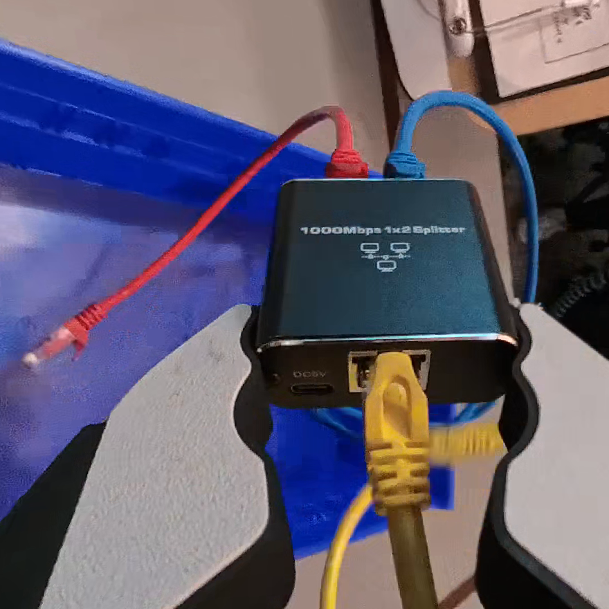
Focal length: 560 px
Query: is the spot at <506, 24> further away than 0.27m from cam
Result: yes
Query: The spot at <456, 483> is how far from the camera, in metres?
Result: 0.52m
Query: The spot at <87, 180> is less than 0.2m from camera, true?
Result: no
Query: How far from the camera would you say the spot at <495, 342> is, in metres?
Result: 0.10m
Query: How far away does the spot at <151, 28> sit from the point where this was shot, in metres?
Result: 0.37m
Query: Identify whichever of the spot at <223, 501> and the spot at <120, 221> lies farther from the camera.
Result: the spot at <120, 221>
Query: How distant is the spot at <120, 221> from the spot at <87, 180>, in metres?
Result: 0.03m
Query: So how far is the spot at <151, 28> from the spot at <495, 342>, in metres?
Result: 0.34m
